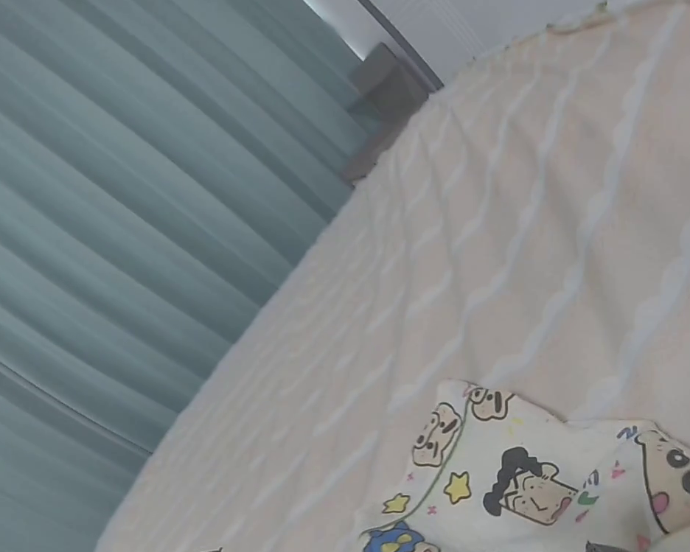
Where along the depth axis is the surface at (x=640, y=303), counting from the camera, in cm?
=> 19.2 centimeters
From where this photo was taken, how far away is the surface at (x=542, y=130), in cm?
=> 32.0 centimeters
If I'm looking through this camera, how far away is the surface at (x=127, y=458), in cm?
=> 136.2 centimeters
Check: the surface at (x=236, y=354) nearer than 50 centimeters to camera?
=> No
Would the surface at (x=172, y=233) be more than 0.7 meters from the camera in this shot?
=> Yes
